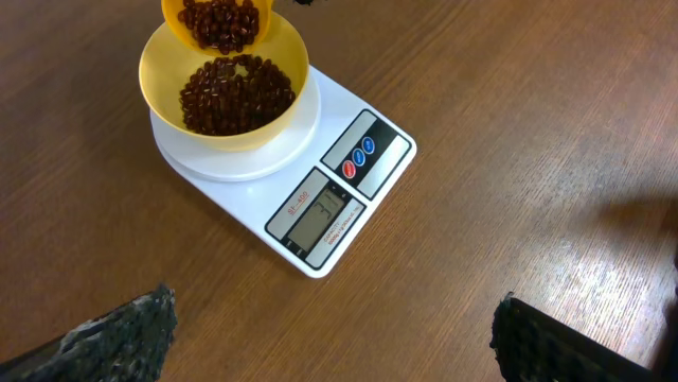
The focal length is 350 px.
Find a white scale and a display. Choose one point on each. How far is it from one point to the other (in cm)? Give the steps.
White scale: pixel (302, 187), depth: about 28.6 cm
Display: pixel (328, 205), depth: about 28.7 cm
Offset across the image: about 2.7 cm
Depth offset = 28.7 - 28.6 = 0.1 cm
Straight-line distance = sqrt(offset across the image^2 + depth offset^2) = sqrt(2.7^2 + 0.1^2) = 2.7 cm
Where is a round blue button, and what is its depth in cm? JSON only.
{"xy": [368, 143], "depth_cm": 30.6}
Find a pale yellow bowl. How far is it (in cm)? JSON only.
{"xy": [171, 62], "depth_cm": 26.7}
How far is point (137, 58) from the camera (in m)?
0.345
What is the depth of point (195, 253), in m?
0.285
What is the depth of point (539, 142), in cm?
34.0
